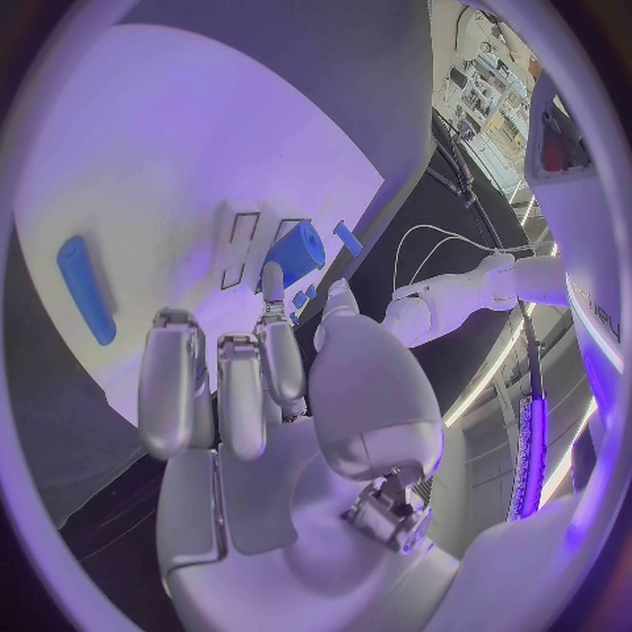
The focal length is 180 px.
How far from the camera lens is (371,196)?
27.8cm

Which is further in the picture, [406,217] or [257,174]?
[406,217]

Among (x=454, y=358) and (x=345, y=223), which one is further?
(x=454, y=358)

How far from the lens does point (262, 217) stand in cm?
11.2

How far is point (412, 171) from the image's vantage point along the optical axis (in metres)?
0.369

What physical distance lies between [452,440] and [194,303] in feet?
8.869

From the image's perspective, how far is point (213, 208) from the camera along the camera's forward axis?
0.090 m

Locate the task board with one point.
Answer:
[158,173]

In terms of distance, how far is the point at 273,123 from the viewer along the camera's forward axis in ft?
0.257

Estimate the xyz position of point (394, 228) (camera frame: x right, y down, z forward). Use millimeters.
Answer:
(338, -278, 633)

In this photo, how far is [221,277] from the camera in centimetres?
12.2

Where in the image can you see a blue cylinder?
[84,289]

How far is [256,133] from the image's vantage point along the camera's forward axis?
0.076 m

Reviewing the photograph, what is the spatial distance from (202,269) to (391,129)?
255mm

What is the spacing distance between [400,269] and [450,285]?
1.231 ft

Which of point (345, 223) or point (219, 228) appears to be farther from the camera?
point (345, 223)

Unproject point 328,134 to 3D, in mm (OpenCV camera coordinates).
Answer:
(15, -116, 114)

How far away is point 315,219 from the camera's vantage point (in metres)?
0.186

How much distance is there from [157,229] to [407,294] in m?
0.415
